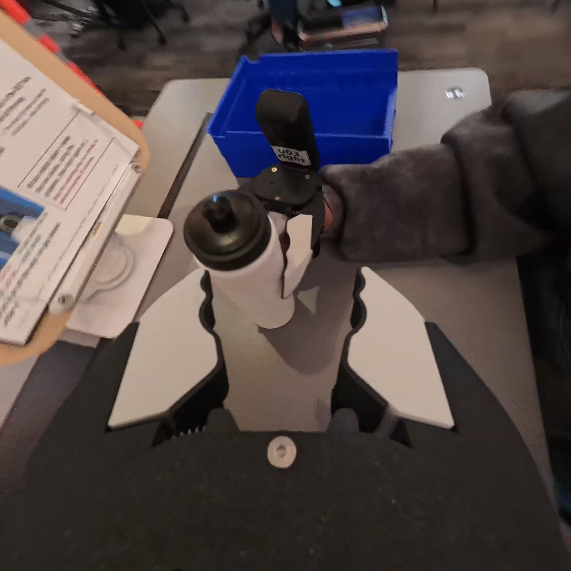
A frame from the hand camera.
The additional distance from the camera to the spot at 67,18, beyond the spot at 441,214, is 222.5 centimeters.
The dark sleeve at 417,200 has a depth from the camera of 32.2 centimeters.
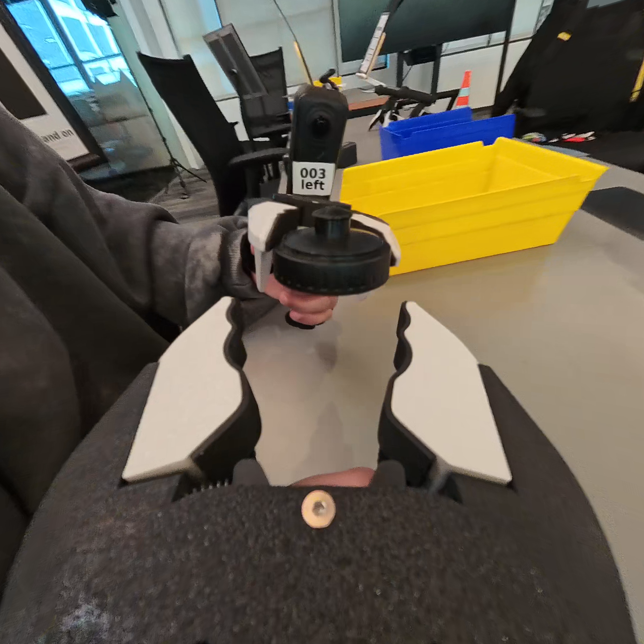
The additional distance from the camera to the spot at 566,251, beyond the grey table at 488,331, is 8.2 centimeters.
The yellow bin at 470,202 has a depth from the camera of 32.9 centimeters.
